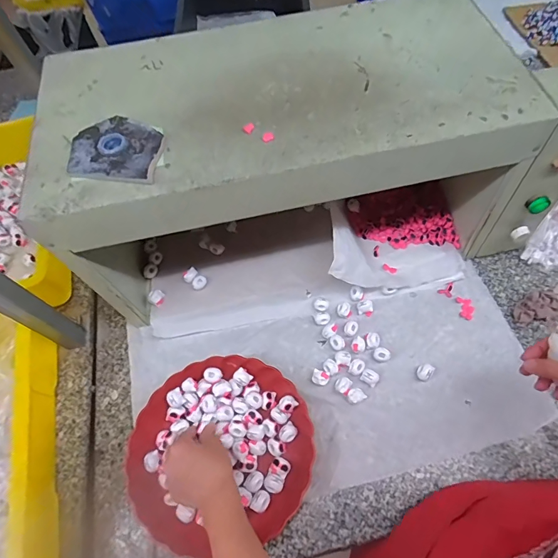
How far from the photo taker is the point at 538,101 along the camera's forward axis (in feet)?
1.37

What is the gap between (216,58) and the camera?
521 millimetres

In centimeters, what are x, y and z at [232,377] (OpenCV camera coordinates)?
(-6.9, 14.9, 57.2)

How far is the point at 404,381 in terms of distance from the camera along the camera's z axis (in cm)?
56.3

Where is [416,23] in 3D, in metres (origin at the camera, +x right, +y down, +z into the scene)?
(0.183, -0.339, 0.508)

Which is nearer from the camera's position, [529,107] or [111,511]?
[529,107]

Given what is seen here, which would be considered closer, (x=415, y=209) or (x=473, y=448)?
(x=473, y=448)

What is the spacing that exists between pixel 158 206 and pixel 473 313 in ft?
1.64

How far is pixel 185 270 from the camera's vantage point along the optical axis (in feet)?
2.21

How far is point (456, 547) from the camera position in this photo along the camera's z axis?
32.1 centimetres

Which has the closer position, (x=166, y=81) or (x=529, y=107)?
(x=529, y=107)

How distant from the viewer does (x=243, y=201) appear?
1.420 ft

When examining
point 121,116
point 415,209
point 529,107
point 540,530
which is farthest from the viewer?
point 415,209

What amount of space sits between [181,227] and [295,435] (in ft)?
1.05

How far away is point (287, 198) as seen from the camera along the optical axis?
0.44 meters

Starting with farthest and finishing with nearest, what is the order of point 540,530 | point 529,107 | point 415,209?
point 415,209
point 529,107
point 540,530

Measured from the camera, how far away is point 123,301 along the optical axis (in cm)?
57.8

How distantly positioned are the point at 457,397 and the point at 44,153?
62.4 centimetres

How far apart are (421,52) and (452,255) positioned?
12.33 inches

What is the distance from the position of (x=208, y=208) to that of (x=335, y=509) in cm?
41.8

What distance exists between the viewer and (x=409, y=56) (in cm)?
48.6

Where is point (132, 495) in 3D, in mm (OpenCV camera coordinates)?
(-185, 276, 488)

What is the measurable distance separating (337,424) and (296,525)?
0.14m
